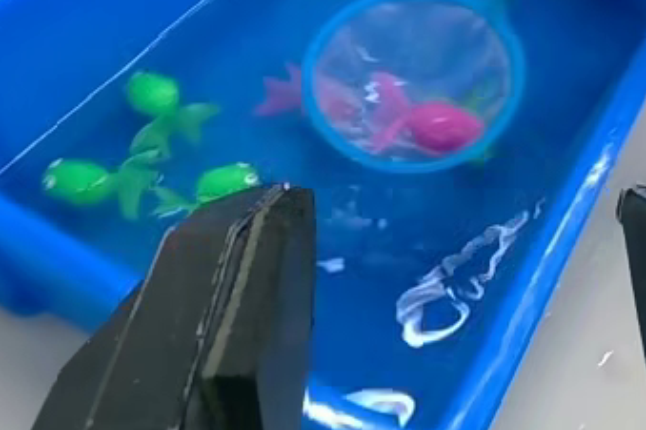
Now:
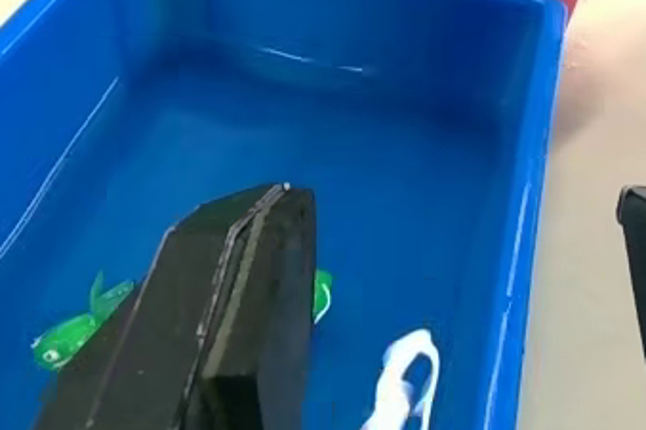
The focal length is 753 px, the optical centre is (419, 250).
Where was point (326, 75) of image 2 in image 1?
out of view
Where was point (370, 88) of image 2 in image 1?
out of view
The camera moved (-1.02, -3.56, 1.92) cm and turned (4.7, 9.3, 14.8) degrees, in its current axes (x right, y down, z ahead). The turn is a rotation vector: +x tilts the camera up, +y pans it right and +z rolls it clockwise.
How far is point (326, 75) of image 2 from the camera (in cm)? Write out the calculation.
Same point in image 1: out of view, so can't triangulate
Depth by eye ≈ 33.4 cm
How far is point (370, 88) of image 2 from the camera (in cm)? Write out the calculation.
Same point in image 1: out of view, so can't triangulate
Depth by eye ≈ 33.4 cm
